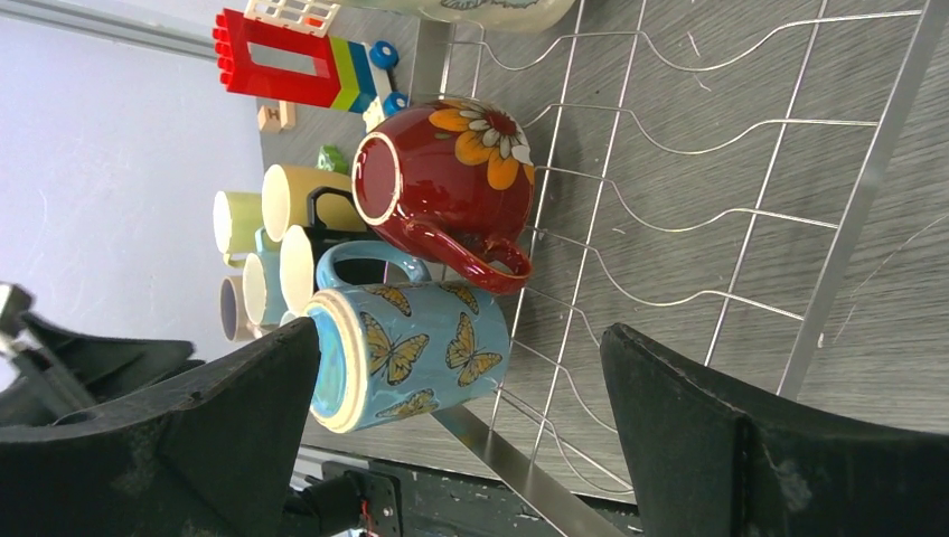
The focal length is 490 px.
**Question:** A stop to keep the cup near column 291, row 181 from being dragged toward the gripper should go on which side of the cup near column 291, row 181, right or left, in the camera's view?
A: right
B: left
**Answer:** A: right

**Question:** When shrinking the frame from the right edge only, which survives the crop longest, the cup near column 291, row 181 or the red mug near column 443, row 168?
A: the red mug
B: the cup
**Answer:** B: the cup

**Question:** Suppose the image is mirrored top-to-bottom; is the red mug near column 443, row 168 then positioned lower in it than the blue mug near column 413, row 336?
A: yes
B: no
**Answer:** A: yes

